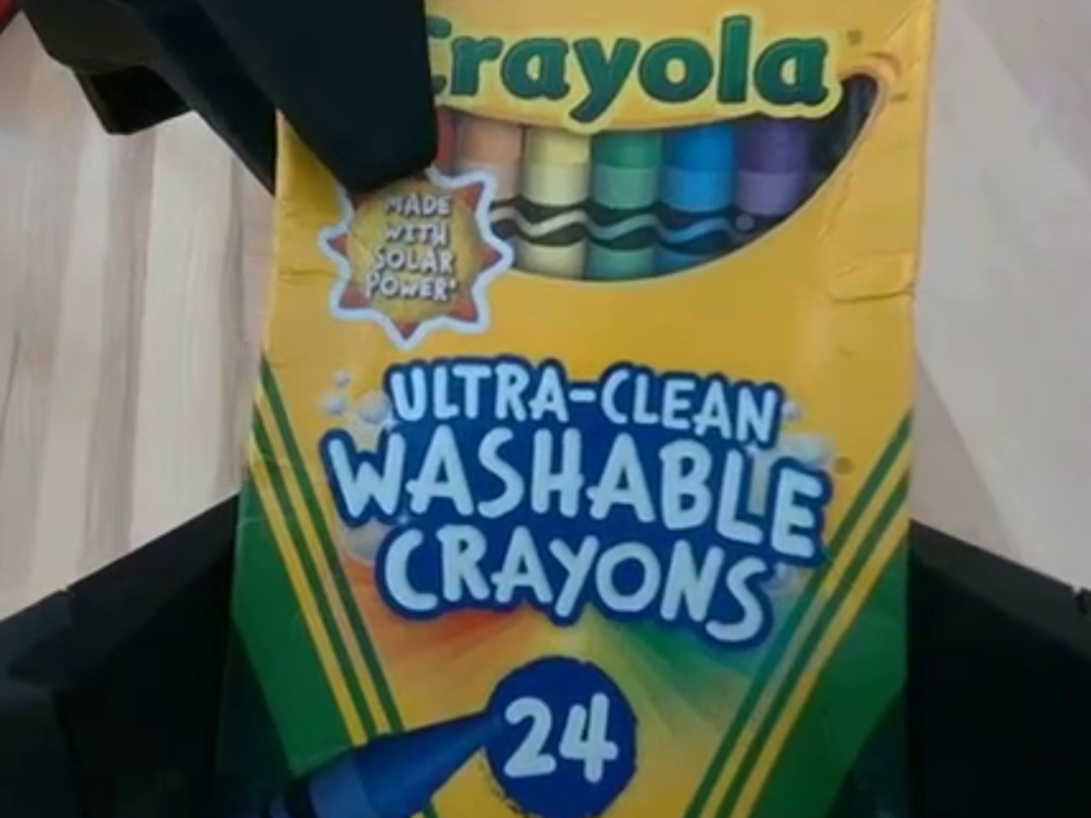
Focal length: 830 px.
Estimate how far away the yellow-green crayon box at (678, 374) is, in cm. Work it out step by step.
Real size ≈ 6.5 cm
Endpoints: (265, 357), (910, 384)
Size in the image = √((910 − 265)² + (384 − 357)²) = 646 px
Depth = focal length × real size / size in the image = 830 × 6.5 / 646 = 8.4 cm
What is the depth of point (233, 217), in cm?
31.4
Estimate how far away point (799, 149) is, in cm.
8.2
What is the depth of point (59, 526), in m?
0.288
